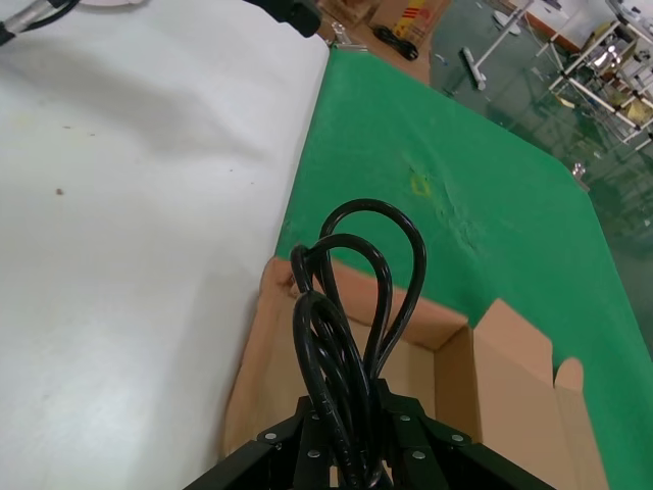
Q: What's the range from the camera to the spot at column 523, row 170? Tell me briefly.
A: Depth: 0.733 m.
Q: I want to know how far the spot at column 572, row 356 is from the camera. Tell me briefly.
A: 0.518 m from the camera.
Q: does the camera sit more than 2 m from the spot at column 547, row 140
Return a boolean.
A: true
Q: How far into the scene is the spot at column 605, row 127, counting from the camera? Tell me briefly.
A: 3.756 m or so.
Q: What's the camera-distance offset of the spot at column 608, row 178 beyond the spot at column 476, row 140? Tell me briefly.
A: My estimate is 2.438 m.
